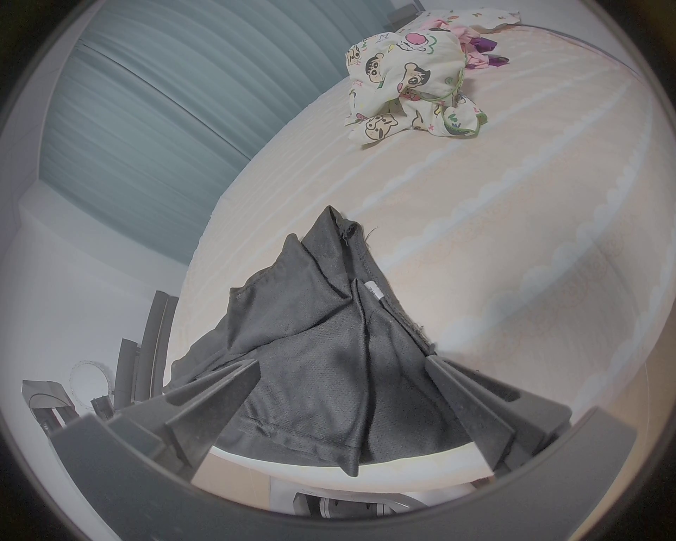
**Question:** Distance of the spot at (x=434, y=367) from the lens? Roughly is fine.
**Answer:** 79 mm

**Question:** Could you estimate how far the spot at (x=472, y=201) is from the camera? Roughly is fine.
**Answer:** 120 mm

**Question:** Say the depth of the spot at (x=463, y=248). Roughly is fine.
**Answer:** 113 mm

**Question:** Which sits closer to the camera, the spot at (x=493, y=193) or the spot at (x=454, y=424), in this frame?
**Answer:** the spot at (x=454, y=424)

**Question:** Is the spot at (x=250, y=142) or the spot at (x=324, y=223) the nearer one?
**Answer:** the spot at (x=324, y=223)

